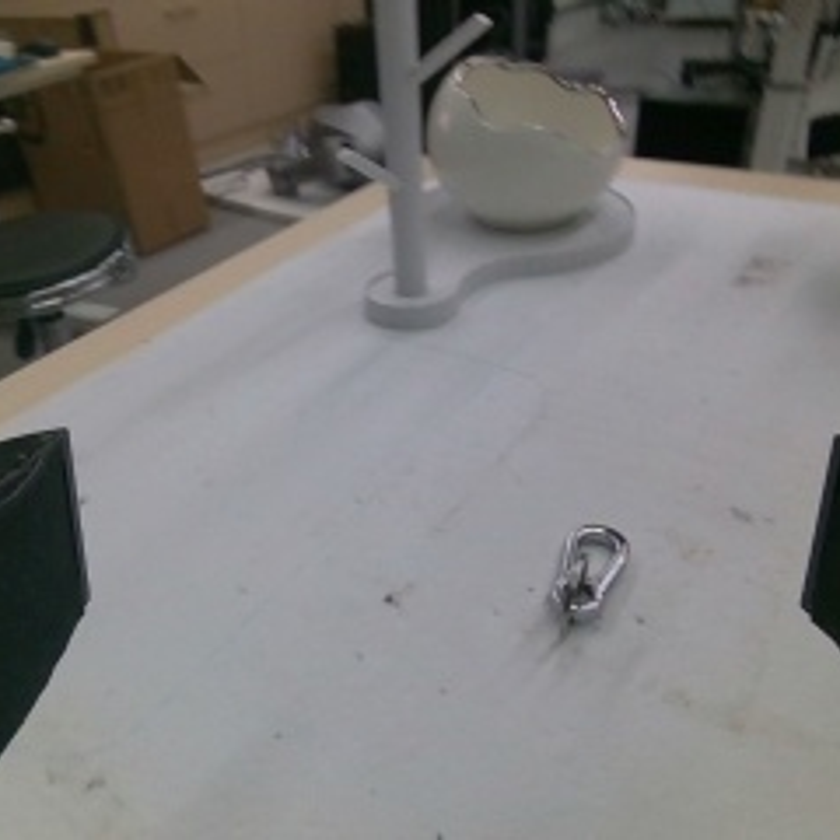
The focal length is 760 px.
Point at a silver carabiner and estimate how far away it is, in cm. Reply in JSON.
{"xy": [596, 551], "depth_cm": 29.2}
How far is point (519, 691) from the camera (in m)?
0.24
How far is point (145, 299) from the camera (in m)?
1.90
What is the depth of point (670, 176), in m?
0.69
